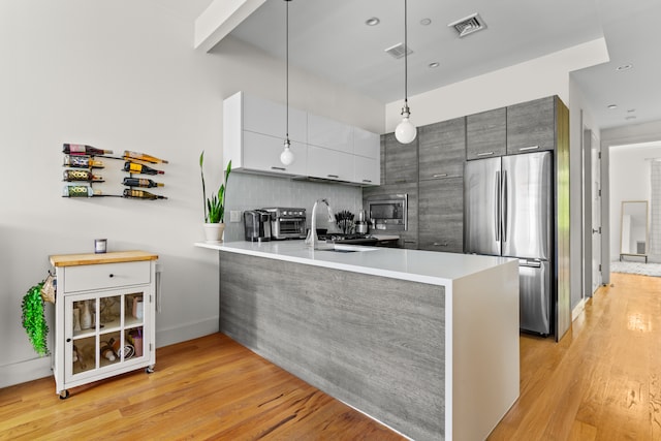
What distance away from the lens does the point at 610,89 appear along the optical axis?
13.6ft

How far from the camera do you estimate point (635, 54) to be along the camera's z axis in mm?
3354

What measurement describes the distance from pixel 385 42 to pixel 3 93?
3.15 m

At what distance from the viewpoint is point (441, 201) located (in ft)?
13.2

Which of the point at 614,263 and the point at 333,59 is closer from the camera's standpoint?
the point at 333,59

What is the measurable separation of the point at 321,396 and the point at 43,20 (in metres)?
3.22

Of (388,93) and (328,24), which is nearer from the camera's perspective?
(328,24)

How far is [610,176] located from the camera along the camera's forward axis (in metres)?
8.22

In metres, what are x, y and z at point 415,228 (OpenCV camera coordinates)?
(1.07, 0.10, 4.28)

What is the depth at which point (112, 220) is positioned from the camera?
2719mm

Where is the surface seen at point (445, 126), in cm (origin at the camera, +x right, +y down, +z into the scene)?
(134, -109, 396)

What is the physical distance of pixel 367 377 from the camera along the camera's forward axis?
189 cm

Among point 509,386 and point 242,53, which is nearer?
point 509,386

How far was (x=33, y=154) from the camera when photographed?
238cm

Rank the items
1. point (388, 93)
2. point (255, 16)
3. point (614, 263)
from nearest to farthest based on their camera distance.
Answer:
point (255, 16) < point (388, 93) < point (614, 263)

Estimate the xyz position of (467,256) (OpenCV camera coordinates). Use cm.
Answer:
(89, 23, 222)

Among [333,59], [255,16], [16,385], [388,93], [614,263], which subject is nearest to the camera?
[16,385]

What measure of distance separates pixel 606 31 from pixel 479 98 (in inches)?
56.3

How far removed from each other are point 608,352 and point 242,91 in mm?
4103

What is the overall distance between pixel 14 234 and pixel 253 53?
8.74 feet

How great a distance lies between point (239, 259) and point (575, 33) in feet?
12.6

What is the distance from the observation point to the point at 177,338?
309 cm

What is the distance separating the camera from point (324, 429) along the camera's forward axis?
5.92ft
